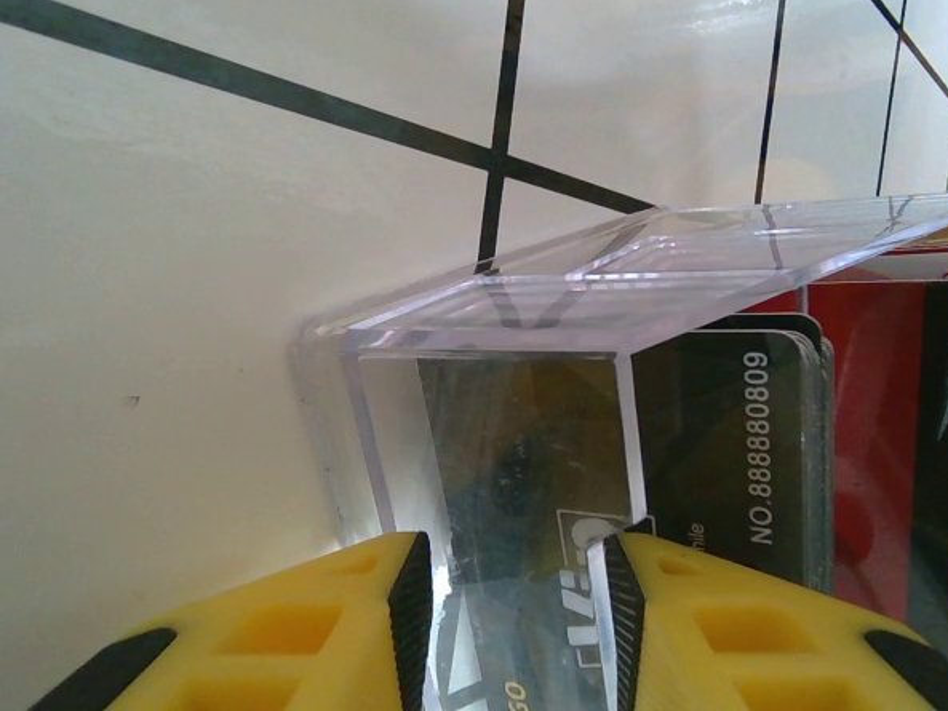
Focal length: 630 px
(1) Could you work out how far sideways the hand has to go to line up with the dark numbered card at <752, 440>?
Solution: 0.029 m to the right.
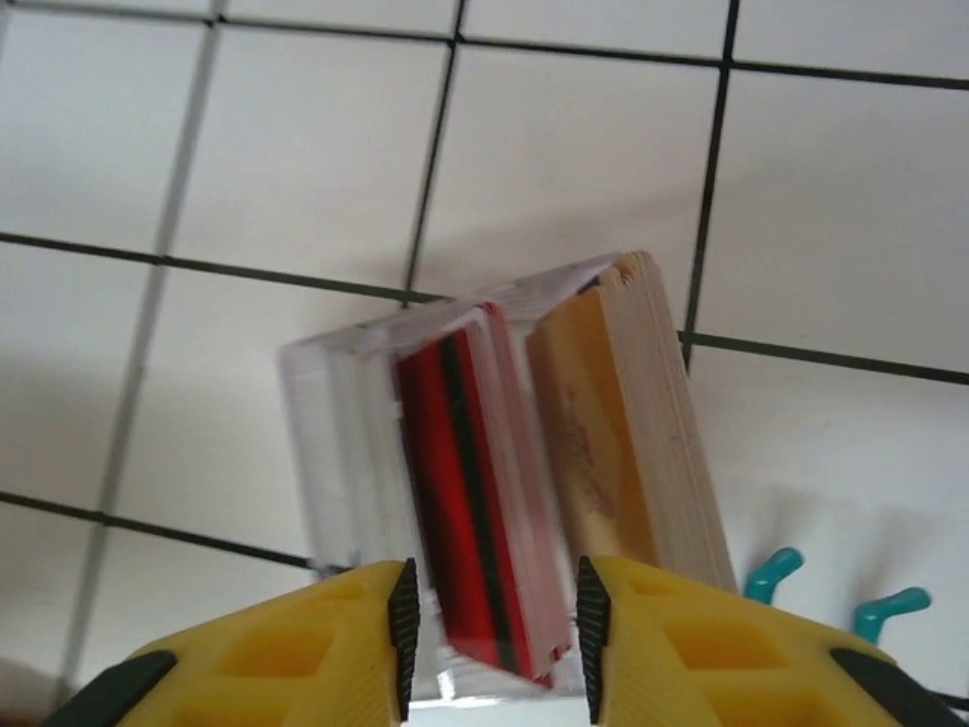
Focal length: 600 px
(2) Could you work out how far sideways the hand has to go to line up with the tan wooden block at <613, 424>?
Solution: 0.026 m to the right.
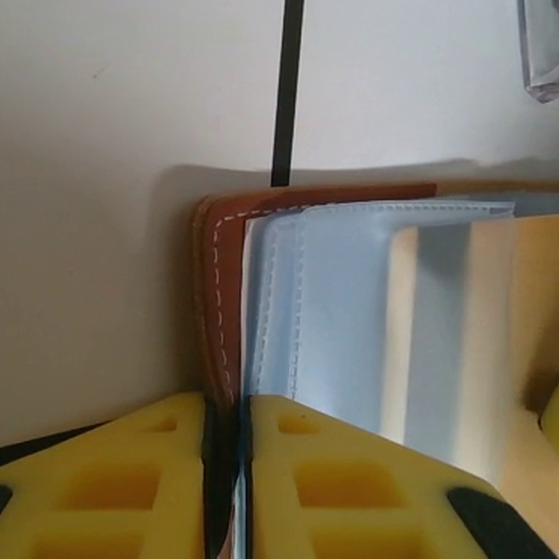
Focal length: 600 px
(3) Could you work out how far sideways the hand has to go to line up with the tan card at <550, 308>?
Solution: 0.069 m to the right.
